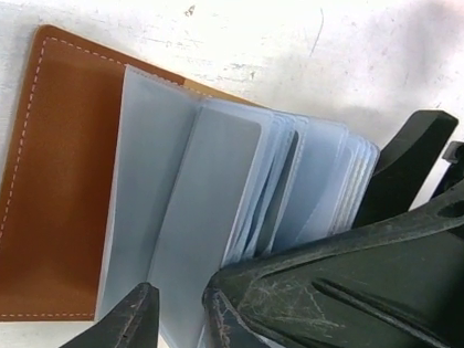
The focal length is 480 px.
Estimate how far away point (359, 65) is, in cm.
22.9
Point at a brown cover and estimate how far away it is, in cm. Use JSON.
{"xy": [40, 280], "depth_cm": 18.4}
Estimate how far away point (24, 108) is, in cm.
15.9
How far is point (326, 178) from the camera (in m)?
0.16
